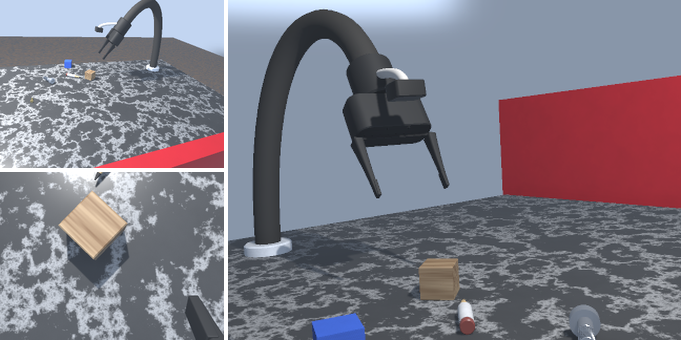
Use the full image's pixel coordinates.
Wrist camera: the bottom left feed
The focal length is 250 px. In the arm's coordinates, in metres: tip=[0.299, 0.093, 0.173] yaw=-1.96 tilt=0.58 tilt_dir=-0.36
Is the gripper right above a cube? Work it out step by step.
Cube: at (93, 225)
Spot straight below the gripper: (95, 282)
Error right in the picture ≈ -0.001 m
Error up in the picture ≈ 0.053 m
Picture right, in the arm's axes = (cos(yaw), sin(yaw)) = (cos(-1.96), sin(-1.96)) = (-0.379, -0.925)
Picture up, in the arm's axes = (-sin(yaw), cos(yaw)) = (0.925, -0.379)
Move = error right × picture right + error up × picture up = -0.001 × (-0.379, -0.925) + 0.053 × (0.925, -0.379) = (0.049, -0.019) m
Target = tip + move = (0.299, 0.093) + (0.049, -0.019) = (0.348, 0.074) m
Length of the move = √(0.049² + (-0.019)²) = 0.053 m
Lined up (within 0.02 m)? 0.053 ≥ 0.02, so no
